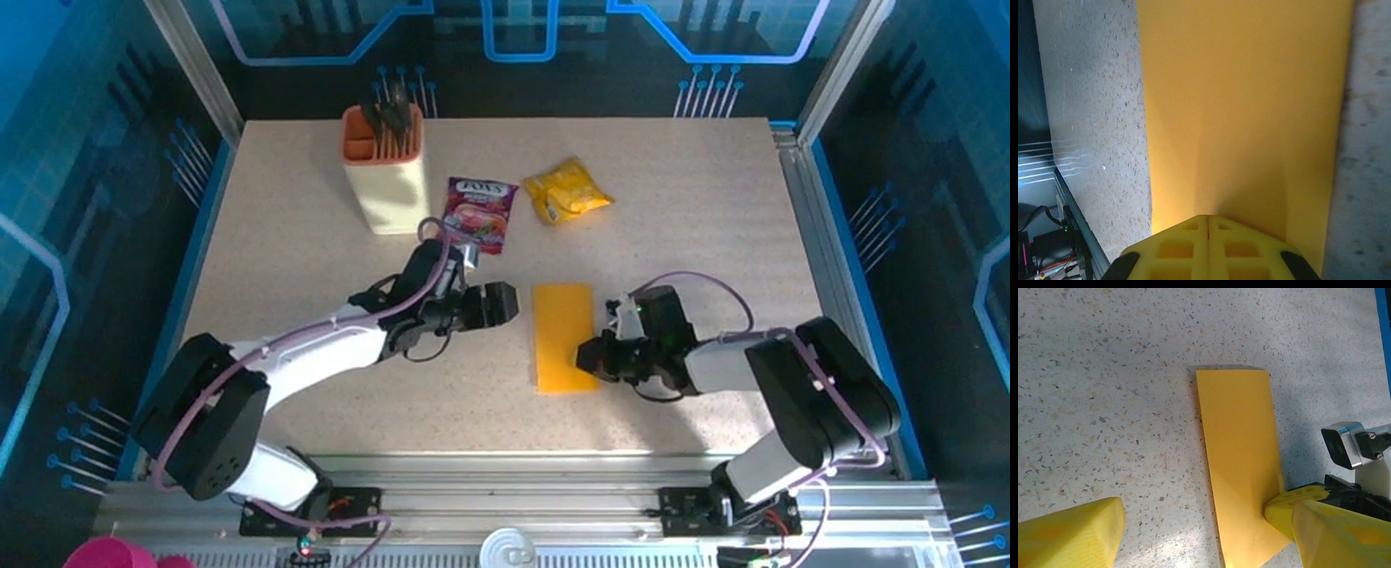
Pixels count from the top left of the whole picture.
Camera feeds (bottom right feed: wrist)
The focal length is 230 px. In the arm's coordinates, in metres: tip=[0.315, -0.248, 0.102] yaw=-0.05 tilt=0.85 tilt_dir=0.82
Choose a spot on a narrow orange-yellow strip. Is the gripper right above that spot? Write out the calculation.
Narrow orange-yellow strip: at (1239, 451)
Spot straight below the gripper: (1135, 488)
Offset right in the picture ~ 0.100 m
Offset up in the picture ~ 0.030 m
Picture right, in the arm's axes = (cos(yaw), sin(yaw)) = (cos(-0.05), sin(-0.05)) = (0.999, -0.050)
Picture up, in the arm's axes = (-sin(yaw), cos(yaw)) = (0.050, 0.999)
Move = offset right * picture right + offset up * picture up = 0.100 * (0.999, -0.050) + 0.030 * (0.050, 0.999) = (0.101, 0.025) m
Goal = tip + move = (0.315, -0.248) + (0.101, 0.025) = (0.416, -0.223) m
Length of the move = sqrt(0.101**2 + 0.025**2) = 0.104 m
Lined up (within 0.02 m)? 0.104 >= 0.02, so no
